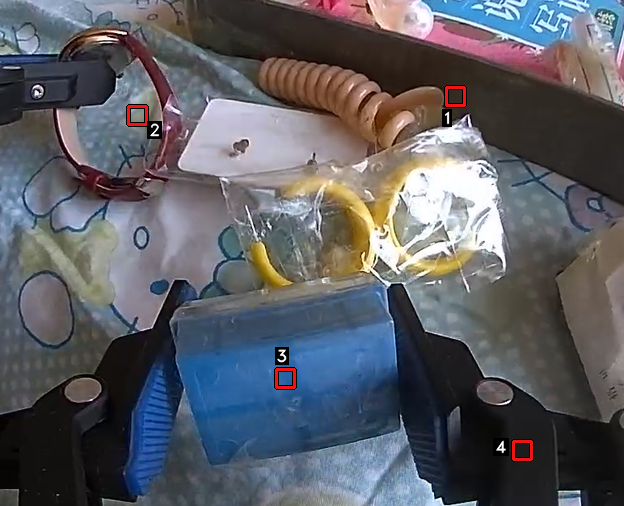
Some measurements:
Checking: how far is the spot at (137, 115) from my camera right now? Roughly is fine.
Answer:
roughly 218 millimeters
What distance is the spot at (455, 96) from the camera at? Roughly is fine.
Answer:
roughly 163 millimeters
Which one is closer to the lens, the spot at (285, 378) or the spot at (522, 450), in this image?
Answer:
the spot at (522, 450)
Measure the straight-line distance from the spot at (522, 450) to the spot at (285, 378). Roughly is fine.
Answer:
roughly 44 millimeters
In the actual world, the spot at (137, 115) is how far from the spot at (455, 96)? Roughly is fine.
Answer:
roughly 145 millimeters
